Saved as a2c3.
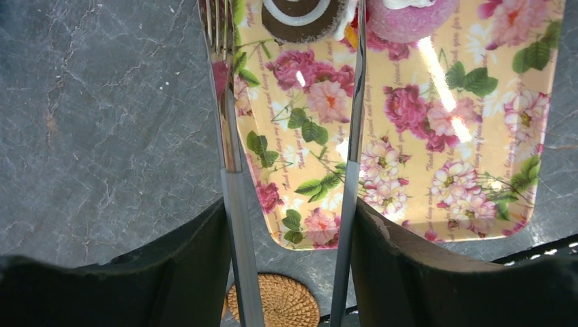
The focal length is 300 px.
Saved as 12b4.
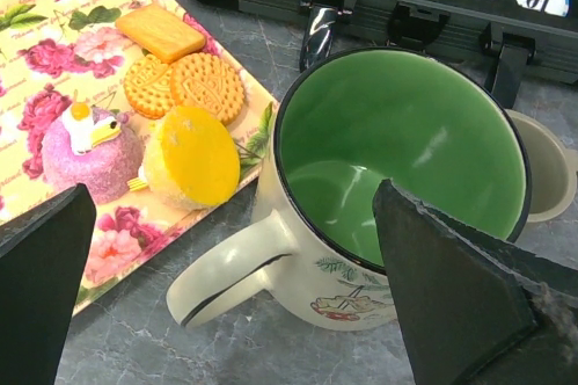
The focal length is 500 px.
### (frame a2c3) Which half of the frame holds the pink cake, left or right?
right

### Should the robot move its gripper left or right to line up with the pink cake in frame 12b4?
left

